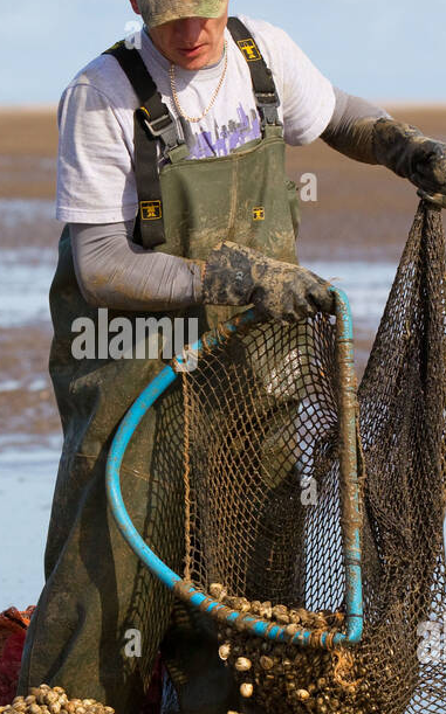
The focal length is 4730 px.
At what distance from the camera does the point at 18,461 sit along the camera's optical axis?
84.5 ft

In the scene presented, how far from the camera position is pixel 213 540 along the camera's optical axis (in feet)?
36.4

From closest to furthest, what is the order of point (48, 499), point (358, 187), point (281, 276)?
point (281, 276), point (48, 499), point (358, 187)

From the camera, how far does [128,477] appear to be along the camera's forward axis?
11019 mm

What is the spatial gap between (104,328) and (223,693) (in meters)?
0.92

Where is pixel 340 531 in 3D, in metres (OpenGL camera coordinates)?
(0.27, -0.40, -10.92)

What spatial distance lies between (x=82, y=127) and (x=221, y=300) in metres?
0.59

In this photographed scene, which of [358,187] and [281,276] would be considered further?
[358,187]

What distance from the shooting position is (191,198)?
10.7 metres

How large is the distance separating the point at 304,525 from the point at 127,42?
1237 millimetres

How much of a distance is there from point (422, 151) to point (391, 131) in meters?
0.25

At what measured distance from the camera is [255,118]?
36.2 feet

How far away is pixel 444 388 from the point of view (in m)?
11.2

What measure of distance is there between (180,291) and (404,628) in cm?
100

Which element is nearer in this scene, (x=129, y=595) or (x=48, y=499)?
(x=129, y=595)

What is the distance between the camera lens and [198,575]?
439 inches

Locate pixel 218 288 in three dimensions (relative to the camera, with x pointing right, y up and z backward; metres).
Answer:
(-0.01, 0.15, -10.35)

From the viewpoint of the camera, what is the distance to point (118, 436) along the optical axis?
35.8ft

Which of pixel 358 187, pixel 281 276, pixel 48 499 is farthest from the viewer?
pixel 358 187

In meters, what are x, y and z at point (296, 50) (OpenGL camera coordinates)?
(0.18, 0.74, -11.43)

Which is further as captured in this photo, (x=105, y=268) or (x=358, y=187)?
(x=358, y=187)

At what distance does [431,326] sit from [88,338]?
32.3 inches

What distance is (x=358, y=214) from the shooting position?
190ft
